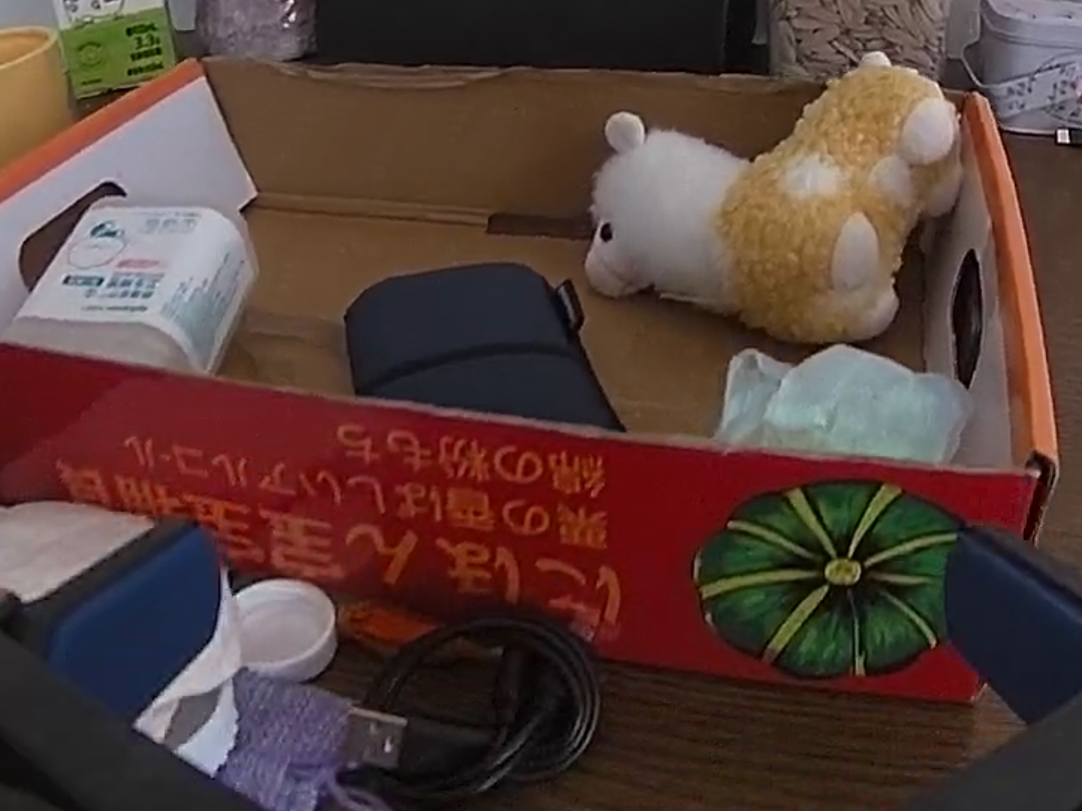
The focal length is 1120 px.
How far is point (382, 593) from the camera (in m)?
0.258
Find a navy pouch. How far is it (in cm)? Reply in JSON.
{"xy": [473, 349], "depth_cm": 31.4}
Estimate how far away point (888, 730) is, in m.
0.228
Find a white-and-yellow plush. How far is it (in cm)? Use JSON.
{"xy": [780, 214], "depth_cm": 34.2}
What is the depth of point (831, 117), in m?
0.360
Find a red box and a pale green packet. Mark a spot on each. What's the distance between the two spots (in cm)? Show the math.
Red box: at (526, 521), depth ≈ 23.3 cm
Pale green packet: at (832, 401), depth ≈ 24.7 cm
Offset in the image plane ≈ 7.3 cm
Depth offset = 24.7 − 23.3 = 1.4 cm
Total distance = √(offset in the image plane² + depth offset²) = √(7.3² + 1.4²) = 7.4 cm
